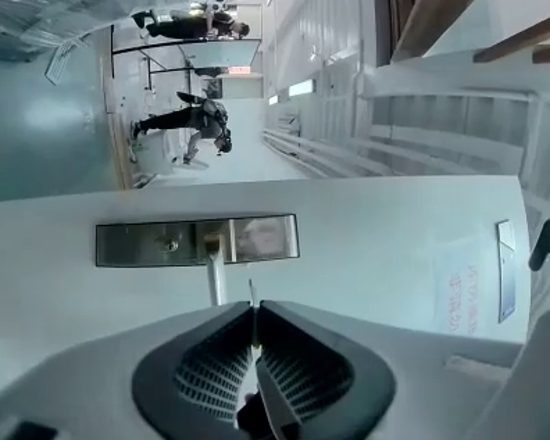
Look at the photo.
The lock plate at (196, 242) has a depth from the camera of 0.297 m.
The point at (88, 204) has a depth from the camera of 0.274 m.
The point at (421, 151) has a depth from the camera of 1.311 m.
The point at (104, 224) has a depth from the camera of 0.274 m.
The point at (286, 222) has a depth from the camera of 0.328 m.
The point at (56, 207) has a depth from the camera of 0.259 m.
